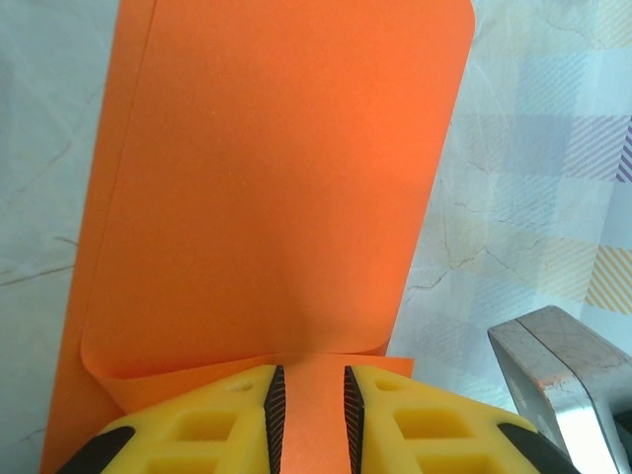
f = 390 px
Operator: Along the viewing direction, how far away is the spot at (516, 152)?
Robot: The camera is 0.191 m from the spot at (516, 152).
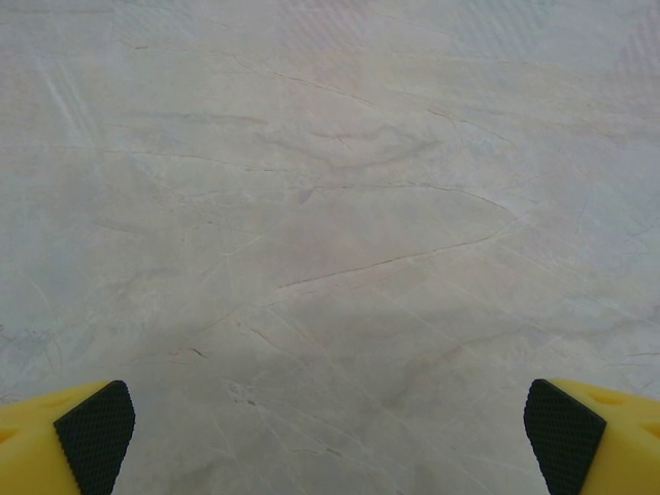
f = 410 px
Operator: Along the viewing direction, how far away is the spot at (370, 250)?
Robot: The camera is 0.181 m from the spot at (370, 250).
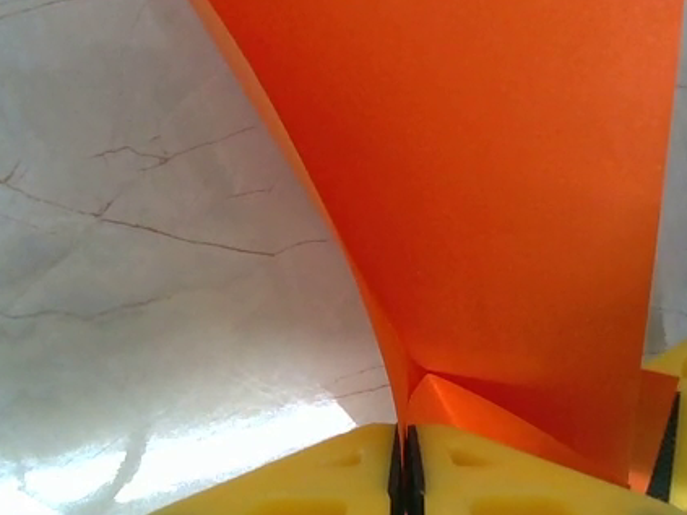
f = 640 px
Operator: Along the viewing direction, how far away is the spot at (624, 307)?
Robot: The camera is 0.145 m from the spot at (624, 307).
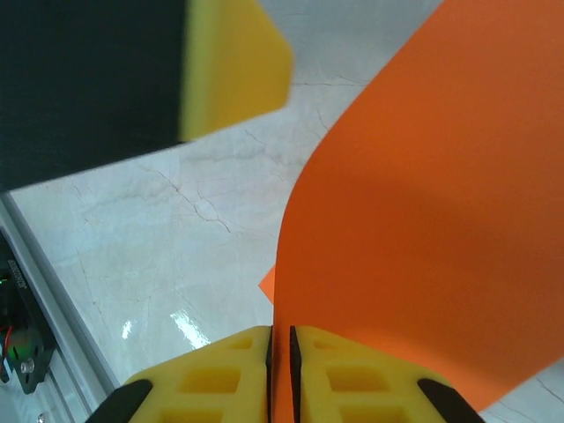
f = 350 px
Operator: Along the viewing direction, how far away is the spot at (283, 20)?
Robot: The camera is 0.171 m from the spot at (283, 20).
